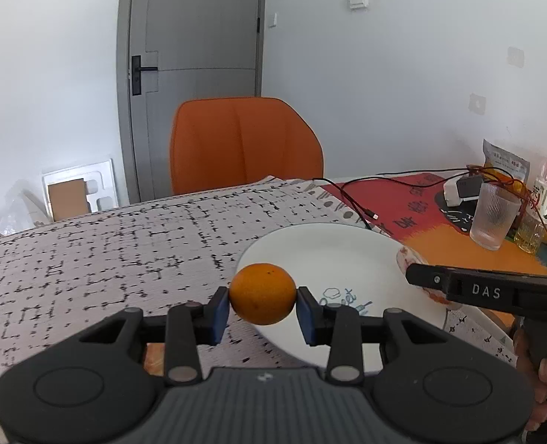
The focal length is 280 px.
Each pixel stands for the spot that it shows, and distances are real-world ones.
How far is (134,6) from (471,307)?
1.780 metres

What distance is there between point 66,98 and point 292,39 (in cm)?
127.5

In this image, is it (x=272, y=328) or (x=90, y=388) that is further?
(x=272, y=328)

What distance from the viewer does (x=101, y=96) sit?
3.916 ft

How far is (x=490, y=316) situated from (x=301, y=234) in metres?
0.265

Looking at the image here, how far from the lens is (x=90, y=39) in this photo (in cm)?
99.8

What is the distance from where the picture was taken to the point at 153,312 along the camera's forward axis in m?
0.236

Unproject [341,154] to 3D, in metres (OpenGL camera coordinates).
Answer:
(0.294, 0.294, -1.157)

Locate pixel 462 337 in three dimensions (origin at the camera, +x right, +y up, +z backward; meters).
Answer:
(0.196, -0.117, -0.217)

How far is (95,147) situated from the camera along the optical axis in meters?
1.300

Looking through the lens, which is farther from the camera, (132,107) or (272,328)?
(132,107)

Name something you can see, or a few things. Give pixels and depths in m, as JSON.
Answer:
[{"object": "small tangerine", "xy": [263, 293], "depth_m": 0.134}, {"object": "plate", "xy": [334, 254], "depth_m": 0.315}, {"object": "orange chair", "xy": [245, 146], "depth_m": 0.782}, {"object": "grey door", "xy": [196, 34], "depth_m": 1.279}]

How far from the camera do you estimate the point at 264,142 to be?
799 mm

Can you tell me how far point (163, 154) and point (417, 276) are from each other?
159.7 centimetres

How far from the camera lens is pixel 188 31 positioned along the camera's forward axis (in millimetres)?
1248

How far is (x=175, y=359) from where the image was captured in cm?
6.4

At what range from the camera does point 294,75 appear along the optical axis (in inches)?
51.47

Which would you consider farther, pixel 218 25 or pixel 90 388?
pixel 218 25
